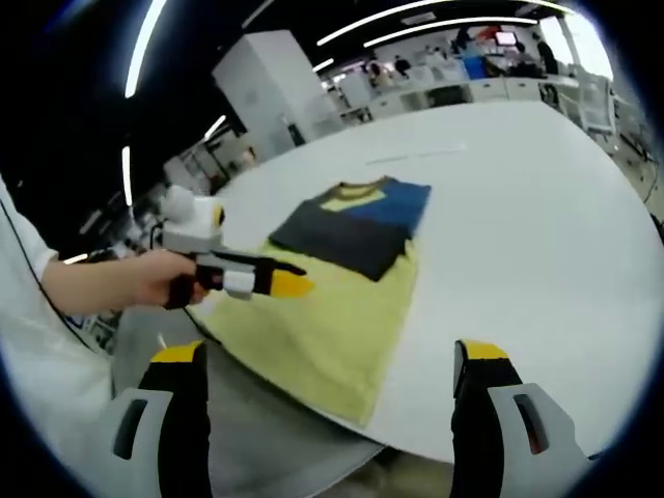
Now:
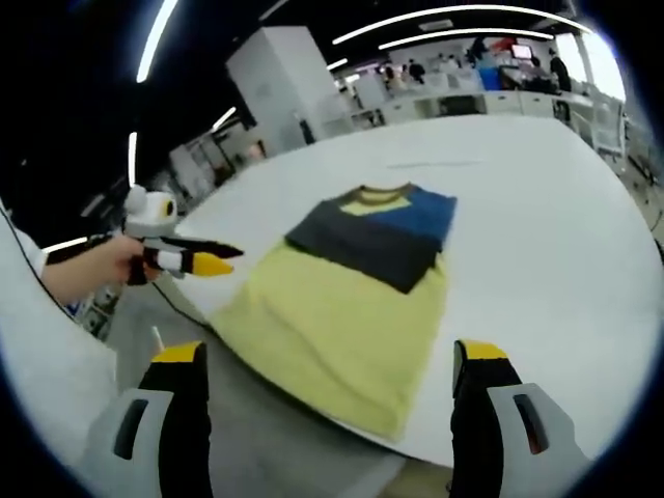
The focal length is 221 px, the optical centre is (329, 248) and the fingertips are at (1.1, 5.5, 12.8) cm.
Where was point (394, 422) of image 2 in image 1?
[363, 407]
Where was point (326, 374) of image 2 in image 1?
[305, 364]
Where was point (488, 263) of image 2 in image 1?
[459, 246]
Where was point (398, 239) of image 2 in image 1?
[369, 230]
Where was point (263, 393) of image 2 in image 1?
[253, 388]
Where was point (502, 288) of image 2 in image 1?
[474, 271]
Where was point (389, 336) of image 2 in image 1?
[359, 323]
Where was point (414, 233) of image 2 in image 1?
[385, 224]
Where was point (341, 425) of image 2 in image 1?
[319, 413]
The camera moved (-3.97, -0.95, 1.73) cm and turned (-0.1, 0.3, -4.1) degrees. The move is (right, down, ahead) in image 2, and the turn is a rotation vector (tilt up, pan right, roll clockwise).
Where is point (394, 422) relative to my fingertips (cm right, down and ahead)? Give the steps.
In image 1: (363, 407)
Lens distortion: too large to triangulate
Depth ≈ 15.0 cm
Right of the camera ≈ 6.1 cm
Down from the camera ≈ 16.1 cm
Offset = (right, down, depth) - fingertips = (6.1, 16.1, 15.0) - (1.1, 5.5, 12.8) = (5.0, 10.6, 2.2) cm
Between the fingers? no
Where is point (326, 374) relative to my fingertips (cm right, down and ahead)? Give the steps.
In image 1: (305, 364)
Lens distortion: too large to triangulate
Depth ≈ 22.1 cm
Right of the camera ≈ -0.3 cm
Down from the camera ≈ 14.2 cm
Offset = (right, down, depth) - fingertips = (-0.3, 14.2, 22.1) - (1.1, 5.5, 12.8) = (-1.4, 8.7, 9.3) cm
Between the fingers? no
